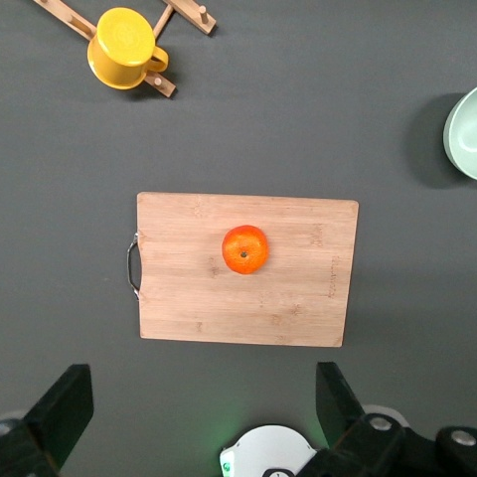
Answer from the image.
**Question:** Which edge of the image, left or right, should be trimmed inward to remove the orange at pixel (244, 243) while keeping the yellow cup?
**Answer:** right

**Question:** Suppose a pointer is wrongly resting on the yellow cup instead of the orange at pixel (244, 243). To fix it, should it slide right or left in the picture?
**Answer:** right

